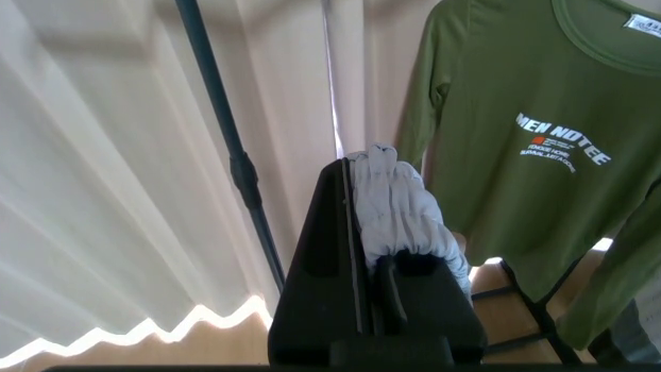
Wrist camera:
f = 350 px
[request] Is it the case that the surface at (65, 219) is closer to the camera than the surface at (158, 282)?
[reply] yes
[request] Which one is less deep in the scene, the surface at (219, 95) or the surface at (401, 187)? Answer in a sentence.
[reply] Comparing how far the surface at (219, 95) and the surface at (401, 187) are from the camera, the nearer is the surface at (401, 187).
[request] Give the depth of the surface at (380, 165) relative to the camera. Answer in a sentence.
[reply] The camera sees the surface at (380, 165) at a depth of 11.0 cm.
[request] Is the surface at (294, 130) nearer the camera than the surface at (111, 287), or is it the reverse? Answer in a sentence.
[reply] In the depth comparison of the surface at (294, 130) and the surface at (111, 287), the closer one is the surface at (294, 130).
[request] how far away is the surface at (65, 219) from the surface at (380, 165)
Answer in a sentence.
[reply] Taking depth into account, the surface at (380, 165) and the surface at (65, 219) are 89.5 cm apart.
